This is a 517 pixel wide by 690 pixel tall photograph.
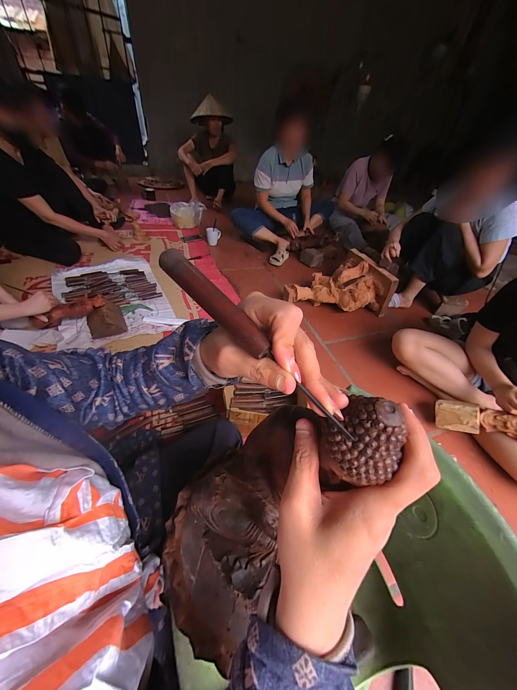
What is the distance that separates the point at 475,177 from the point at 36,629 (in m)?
1.634

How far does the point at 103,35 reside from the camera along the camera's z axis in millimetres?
1673

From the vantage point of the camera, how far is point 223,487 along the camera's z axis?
0.279m

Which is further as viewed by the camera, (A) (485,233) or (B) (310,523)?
(A) (485,233)

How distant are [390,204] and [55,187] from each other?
258.8 centimetres

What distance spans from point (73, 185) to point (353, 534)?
1849 millimetres

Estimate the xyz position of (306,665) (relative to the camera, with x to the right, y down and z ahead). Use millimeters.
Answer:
(25, 170, 129)

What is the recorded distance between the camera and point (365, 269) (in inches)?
49.20

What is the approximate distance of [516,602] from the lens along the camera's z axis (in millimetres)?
205

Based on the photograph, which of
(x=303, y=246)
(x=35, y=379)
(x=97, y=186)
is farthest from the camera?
(x=97, y=186)

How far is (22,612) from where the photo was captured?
0.153 m

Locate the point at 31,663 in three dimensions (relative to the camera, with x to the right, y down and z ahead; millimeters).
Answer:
(-141, 198, 151)

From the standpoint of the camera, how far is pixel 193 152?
6.671 feet

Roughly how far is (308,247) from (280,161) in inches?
20.31

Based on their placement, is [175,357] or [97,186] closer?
[175,357]

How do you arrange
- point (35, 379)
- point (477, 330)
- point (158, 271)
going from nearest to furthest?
point (35, 379)
point (477, 330)
point (158, 271)

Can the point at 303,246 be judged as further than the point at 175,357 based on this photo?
Yes

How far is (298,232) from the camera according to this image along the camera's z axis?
5.389 ft

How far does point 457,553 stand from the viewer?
248 millimetres

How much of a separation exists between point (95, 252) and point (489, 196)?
2.034m

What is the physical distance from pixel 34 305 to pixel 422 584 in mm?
1188

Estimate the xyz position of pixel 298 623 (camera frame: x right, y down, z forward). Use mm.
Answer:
(23, 159, 138)

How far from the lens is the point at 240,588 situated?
0.851 ft
